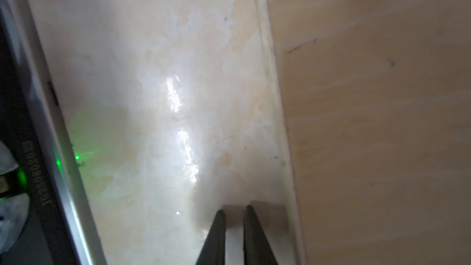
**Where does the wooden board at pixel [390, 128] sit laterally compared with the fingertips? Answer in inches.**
right by 3.0

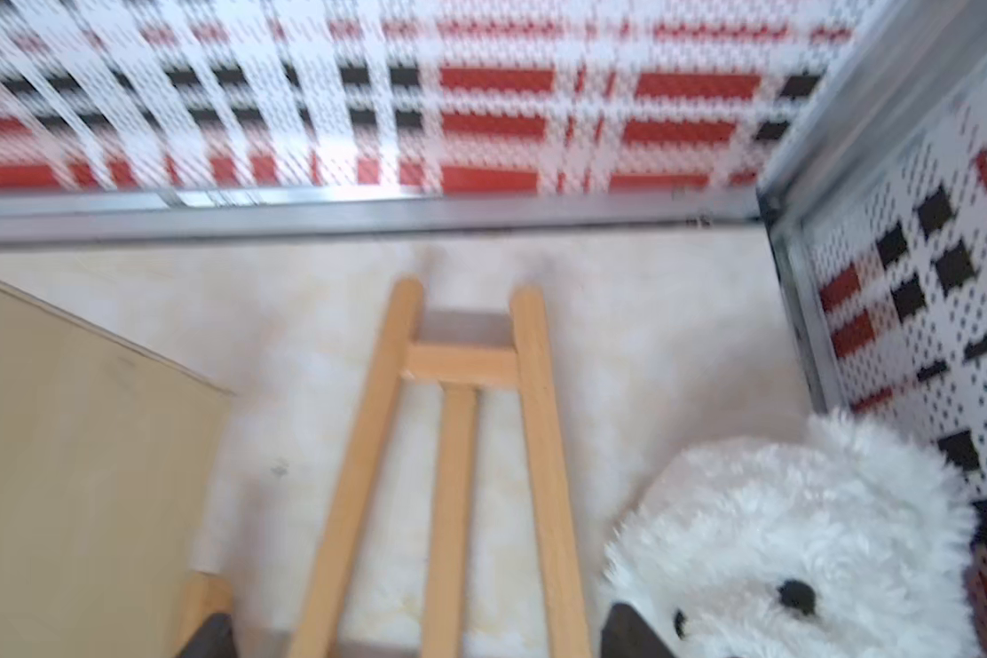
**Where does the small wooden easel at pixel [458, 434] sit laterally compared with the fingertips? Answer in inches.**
right by 1.0

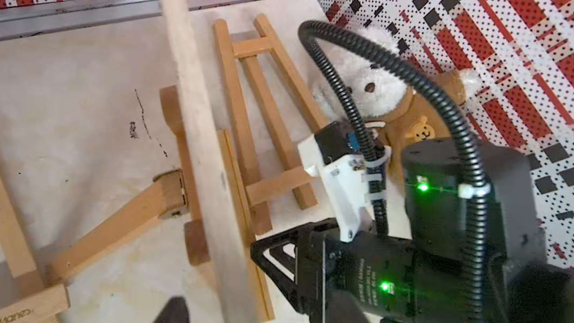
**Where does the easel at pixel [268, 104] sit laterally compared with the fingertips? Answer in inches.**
right by 0.6

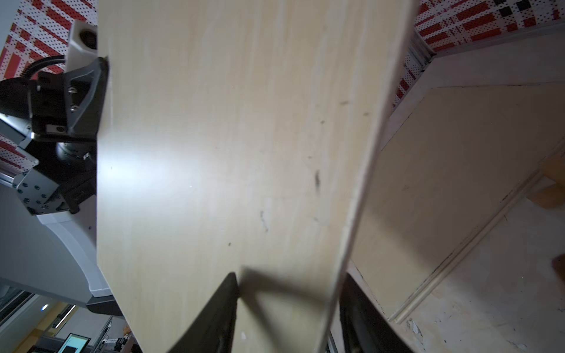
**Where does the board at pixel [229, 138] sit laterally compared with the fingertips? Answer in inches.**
left by 1.1

